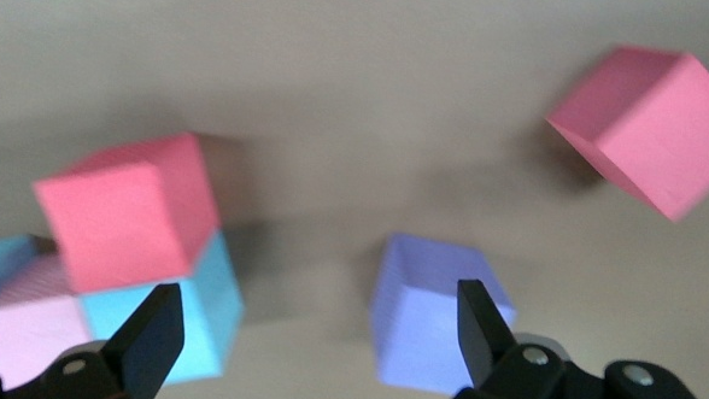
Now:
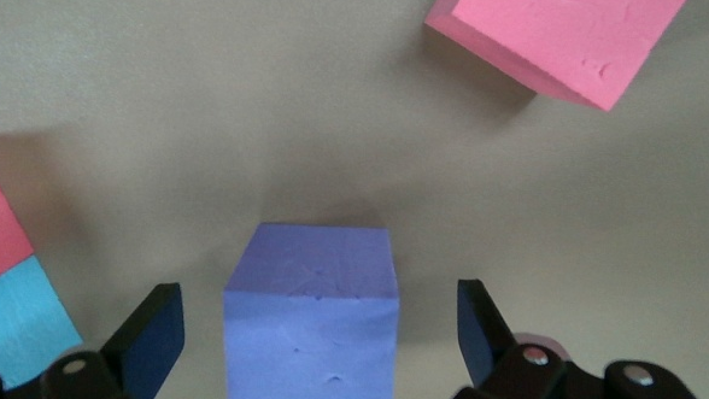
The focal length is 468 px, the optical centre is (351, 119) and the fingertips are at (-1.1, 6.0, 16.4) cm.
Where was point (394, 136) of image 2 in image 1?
[502, 189]
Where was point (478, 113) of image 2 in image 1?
[561, 183]
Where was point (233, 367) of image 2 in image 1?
[392, 334]
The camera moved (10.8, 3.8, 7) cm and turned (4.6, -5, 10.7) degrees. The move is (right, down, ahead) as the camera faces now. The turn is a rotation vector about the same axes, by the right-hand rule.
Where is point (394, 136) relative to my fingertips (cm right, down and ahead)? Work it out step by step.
Match in image 1: (502, 189)
Lens distortion: small
Without the rotation = (502, 189) rotated by (-4.6, 5, -10.7) degrees = (565, 196)
Parallax in x = 565 - 394 = 171 px
Pixels from centre = 565 - 351 = 214 px
Depth = (focal length * move right - pixels from centre * move ahead) / parallax = (468 * 10.8 - 214 * 7) / 171 = (5054.4 - 1498) / 171 = 3556.4 / 171 = 20.8 cm
Right of the camera = (x - centre x) * depth / focal length = (394 - 351) * 20.8 / 468 = 1.9 cm
Down from the camera = (y - centre y) * depth / focal length = (136 - 119) * 20.8 / 468 = 0.8 cm
Offset = (right, down, depth) - fingertips = (1.9, 0.8, 20.8) - (-1.1, 6.0, 16.4) = (3.0, -5.2, 4.4) cm
Would the fingertips close on that exact spot? no
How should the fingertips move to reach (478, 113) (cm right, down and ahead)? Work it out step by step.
Match in image 1: (561, 183)
Lens distortion: small
Without the rotation = (561, 183) rotated by (-4.6, 5, -10.7) degrees = (627, 179)
Parallax in x = 627 - 478 = 149 px
Pixels from centre = 627 - 351 = 276 px
Depth = (focal length * move right - pixels from centre * move ahead) / parallax = (468 * 10.8 - 276 * 7) / 149 = (5054.4 - 1932) / 149 = 3122.4 / 149 = 21.0 cm
Right of the camera = (x - centre x) * depth / focal length = (478 - 351) * 21.0 / 468 = 5.7 cm
Down from the camera = (y - centre y) * depth / focal length = (113 - 119) * 21.0 / 468 = -0.3 cm
Offset = (right, down, depth) - fingertips = (5.7, -0.3, 21.0) - (-1.1, 6.0, 16.4) = (6.8, -6.3, 4.6) cm
Would the fingertips close on that exact spot? no
